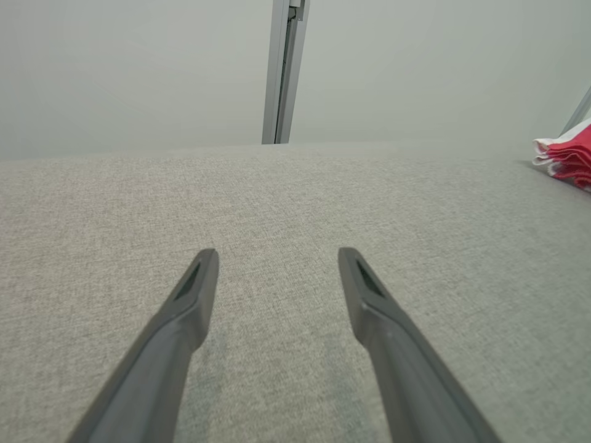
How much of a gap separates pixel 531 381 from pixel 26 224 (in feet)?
0.89

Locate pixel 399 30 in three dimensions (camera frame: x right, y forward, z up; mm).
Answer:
(207, 617, 381)

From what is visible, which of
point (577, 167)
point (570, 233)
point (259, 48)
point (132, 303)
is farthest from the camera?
point (259, 48)

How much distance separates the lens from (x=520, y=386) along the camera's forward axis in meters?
0.12

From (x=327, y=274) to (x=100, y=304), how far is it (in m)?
0.11

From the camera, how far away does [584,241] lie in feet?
0.76

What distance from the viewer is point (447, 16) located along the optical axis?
637mm

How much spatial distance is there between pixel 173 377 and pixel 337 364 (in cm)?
7.5

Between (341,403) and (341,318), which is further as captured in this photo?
(341,318)

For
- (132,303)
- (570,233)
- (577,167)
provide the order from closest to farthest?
(132,303) → (570,233) → (577,167)

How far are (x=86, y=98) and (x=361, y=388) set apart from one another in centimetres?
57.0

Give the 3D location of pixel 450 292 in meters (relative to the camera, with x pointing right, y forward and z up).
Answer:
(0.083, 0.163, -0.038)

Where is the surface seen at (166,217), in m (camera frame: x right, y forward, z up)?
(-0.081, 0.188, 0.003)

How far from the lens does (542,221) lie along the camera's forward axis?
246 millimetres

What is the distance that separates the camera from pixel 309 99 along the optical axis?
635 mm

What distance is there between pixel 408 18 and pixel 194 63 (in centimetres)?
42.7

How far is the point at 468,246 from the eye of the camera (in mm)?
201

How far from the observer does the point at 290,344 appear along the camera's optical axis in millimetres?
125

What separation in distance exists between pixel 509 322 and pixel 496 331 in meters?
0.01

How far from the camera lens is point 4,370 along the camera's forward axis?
10.0 centimetres

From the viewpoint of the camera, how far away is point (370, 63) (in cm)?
63.6

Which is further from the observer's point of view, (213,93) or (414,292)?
(213,93)

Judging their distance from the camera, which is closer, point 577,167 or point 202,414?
point 202,414
